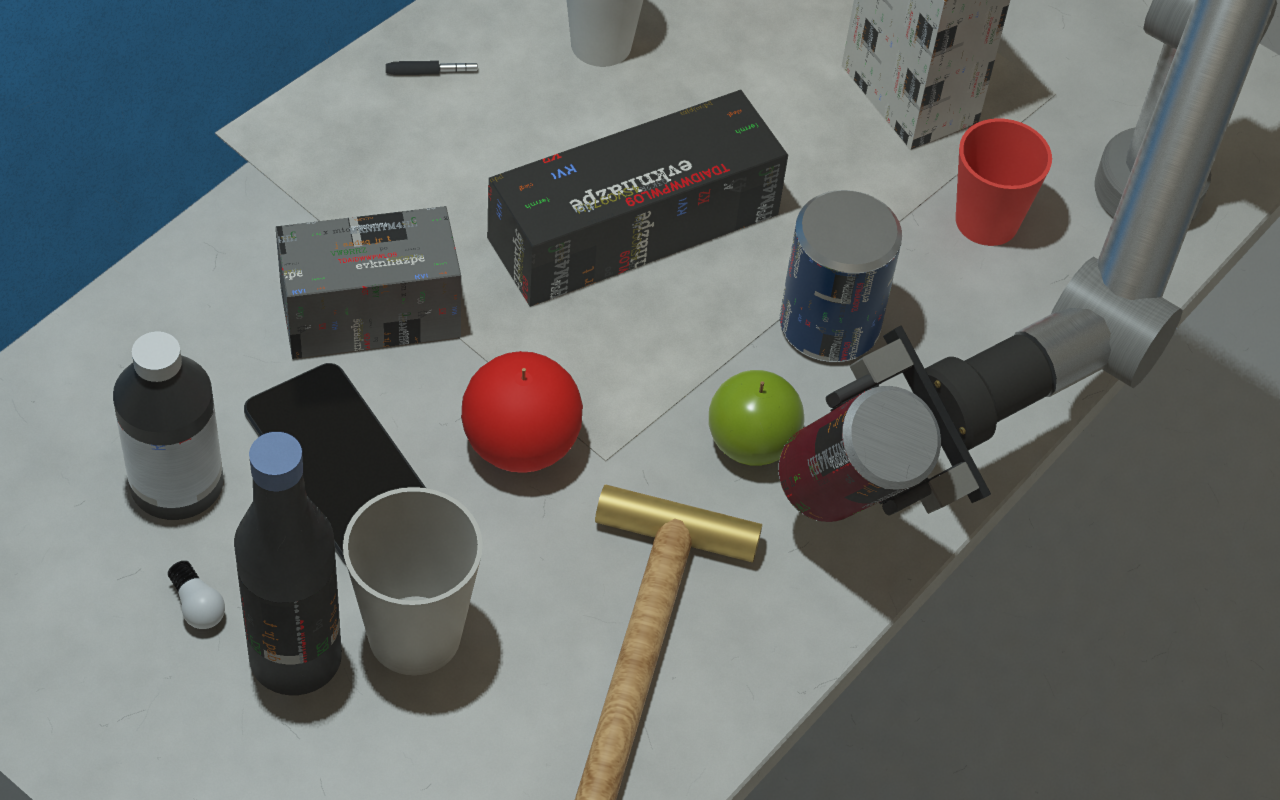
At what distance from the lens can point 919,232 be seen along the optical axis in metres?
1.845

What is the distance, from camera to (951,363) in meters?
1.602

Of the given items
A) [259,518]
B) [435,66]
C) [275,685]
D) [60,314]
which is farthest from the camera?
[435,66]

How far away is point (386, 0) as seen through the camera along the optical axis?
2.481 meters

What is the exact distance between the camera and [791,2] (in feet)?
6.482

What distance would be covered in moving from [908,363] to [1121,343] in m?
0.149

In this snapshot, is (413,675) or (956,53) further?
(956,53)

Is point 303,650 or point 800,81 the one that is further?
point 800,81

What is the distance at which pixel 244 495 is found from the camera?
1.670 m

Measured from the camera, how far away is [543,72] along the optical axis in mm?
1914

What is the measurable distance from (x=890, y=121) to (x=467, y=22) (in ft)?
1.120

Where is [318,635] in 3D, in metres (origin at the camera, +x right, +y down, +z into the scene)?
(-0.200, 0.147, 1.536)

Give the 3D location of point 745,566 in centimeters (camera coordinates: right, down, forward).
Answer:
(7.1, 11.2, 166.2)

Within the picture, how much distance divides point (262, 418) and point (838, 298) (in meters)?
0.406

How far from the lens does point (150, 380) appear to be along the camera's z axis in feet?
5.102

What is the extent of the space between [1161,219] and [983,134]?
0.225m

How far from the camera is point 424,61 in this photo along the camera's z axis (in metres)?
1.898
